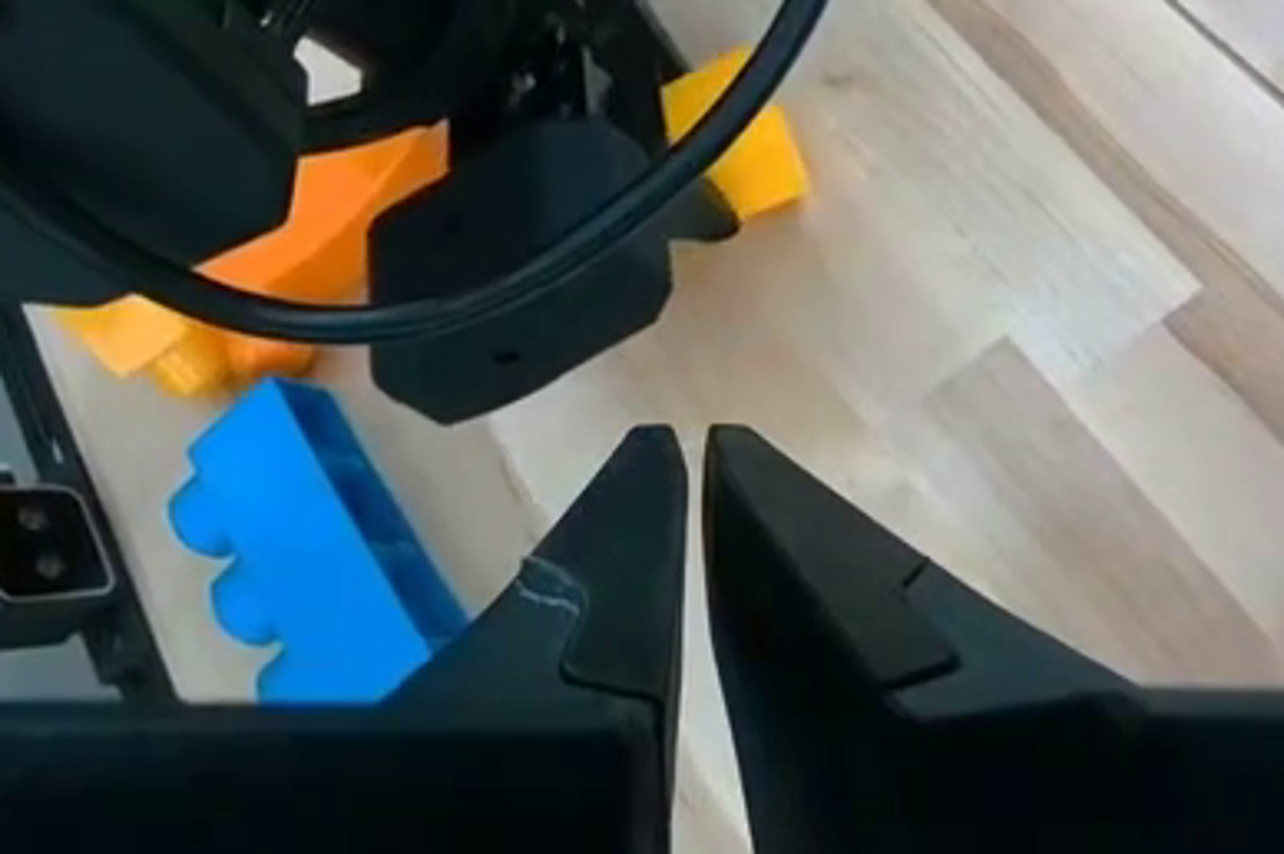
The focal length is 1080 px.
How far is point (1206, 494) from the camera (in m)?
0.255
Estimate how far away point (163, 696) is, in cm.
35.4
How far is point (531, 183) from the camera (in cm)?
20.8
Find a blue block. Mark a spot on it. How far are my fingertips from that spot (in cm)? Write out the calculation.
Where the fingertips would meet: at (712, 480), depth ≈ 10.9 cm
Blue block: at (329, 587), depth ≈ 30.6 cm
Forward = object depth - fingertip depth = 30.6 - 10.9 = 19.7 cm
Right of the fingertips ≈ -8.9 cm
Down from the fingertips ≈ 6.4 cm
Distance = √(forward² + right² + down²) = √(19.7² + (-8.9)² + 6.4²) = 22.5 cm
